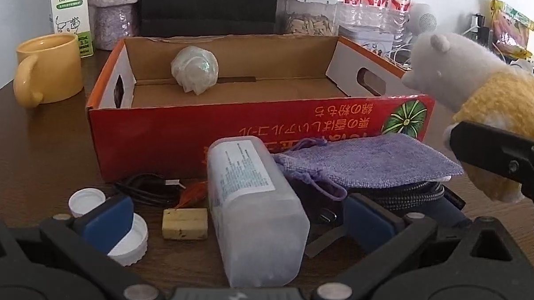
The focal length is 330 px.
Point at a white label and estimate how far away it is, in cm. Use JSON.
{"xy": [239, 170], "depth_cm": 18.7}
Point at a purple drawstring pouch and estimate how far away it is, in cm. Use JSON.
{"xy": [392, 160], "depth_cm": 23.4}
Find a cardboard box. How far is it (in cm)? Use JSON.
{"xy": [284, 90], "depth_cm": 45.8}
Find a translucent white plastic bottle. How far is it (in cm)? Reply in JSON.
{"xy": [261, 224], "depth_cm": 15.9}
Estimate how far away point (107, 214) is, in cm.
11.1
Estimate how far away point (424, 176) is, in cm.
20.1
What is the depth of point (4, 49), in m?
0.712
